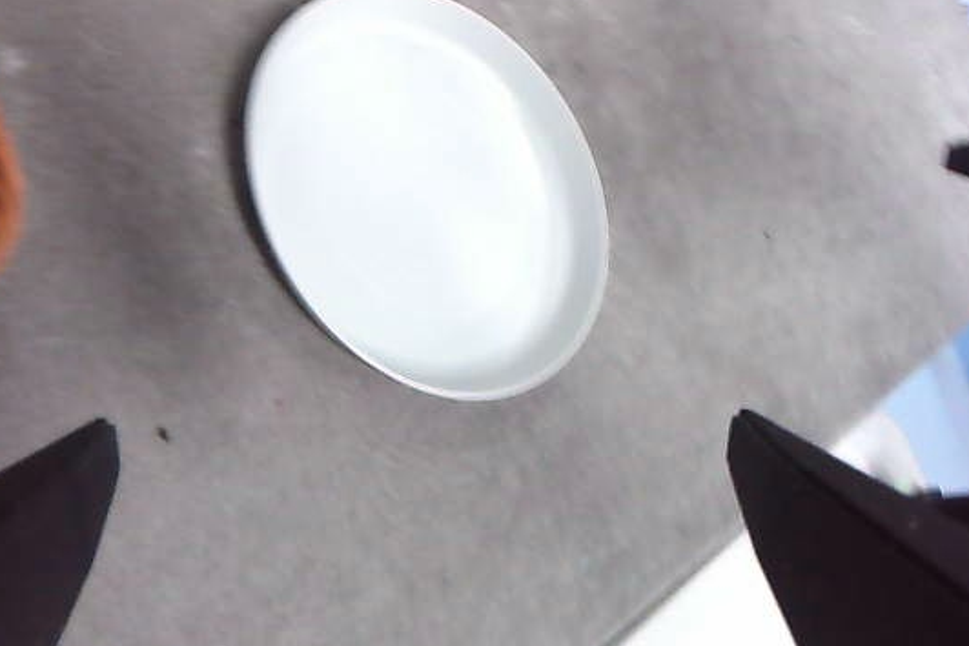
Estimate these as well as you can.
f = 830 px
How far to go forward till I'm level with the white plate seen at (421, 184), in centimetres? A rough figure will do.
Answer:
About 25cm.
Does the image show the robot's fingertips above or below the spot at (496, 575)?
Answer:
Above.
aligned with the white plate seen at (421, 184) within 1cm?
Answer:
no
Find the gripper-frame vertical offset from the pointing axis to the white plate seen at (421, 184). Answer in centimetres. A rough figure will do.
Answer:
Down 4cm.
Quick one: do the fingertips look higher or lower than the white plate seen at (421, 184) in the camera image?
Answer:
Lower.
